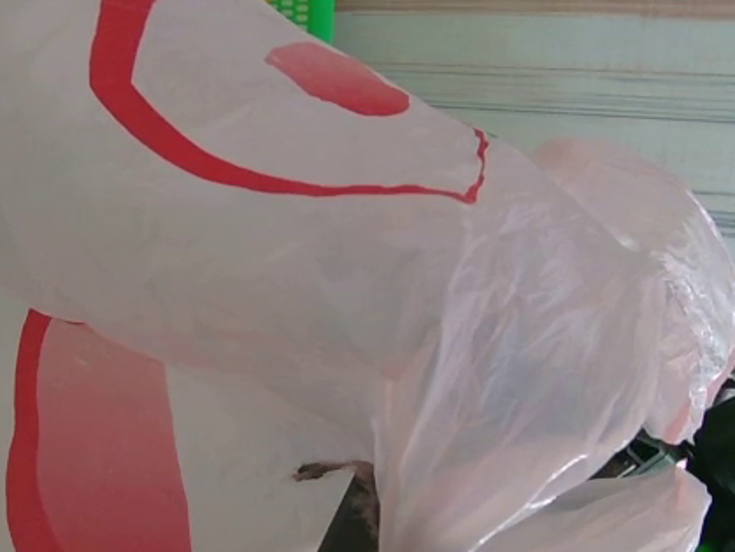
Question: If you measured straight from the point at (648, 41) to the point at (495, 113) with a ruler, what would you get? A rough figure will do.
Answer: 17 centimetres

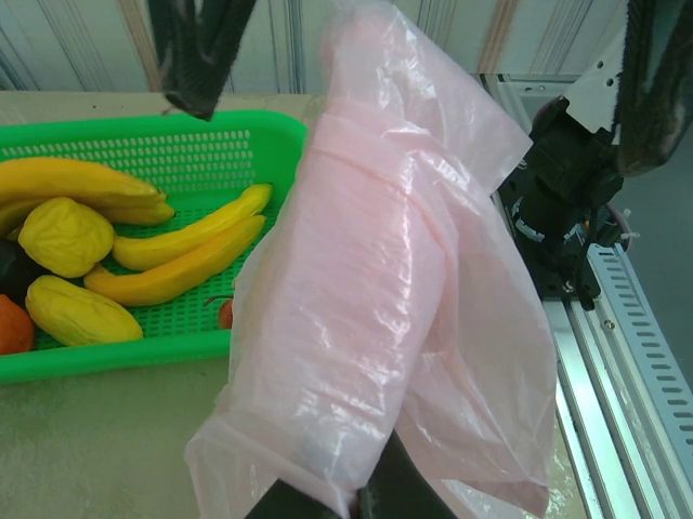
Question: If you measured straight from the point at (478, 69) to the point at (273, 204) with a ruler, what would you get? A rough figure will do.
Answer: 42 centimetres

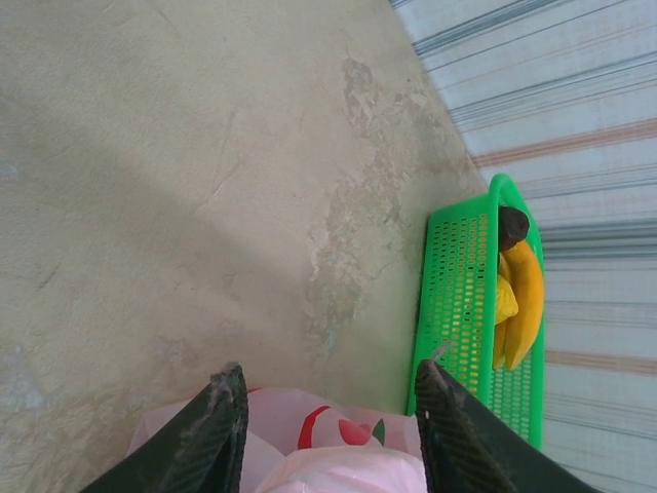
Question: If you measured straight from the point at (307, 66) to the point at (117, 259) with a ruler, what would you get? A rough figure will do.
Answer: 23 centimetres

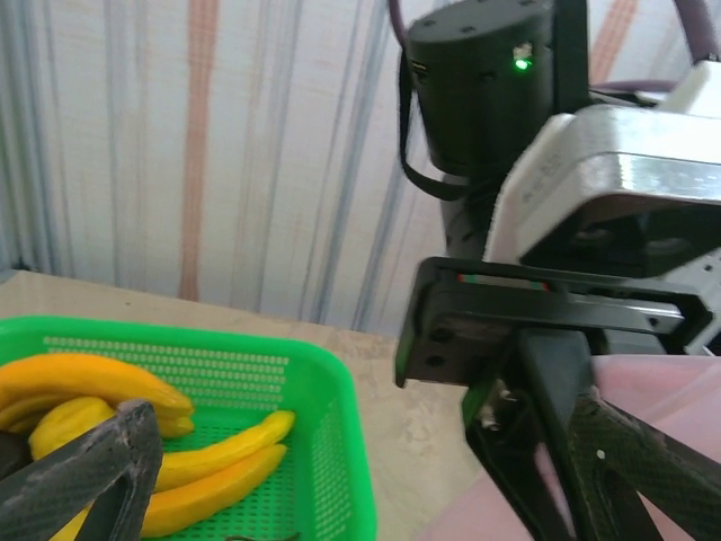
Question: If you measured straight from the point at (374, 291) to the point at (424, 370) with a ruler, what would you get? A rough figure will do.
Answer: 59 centimetres

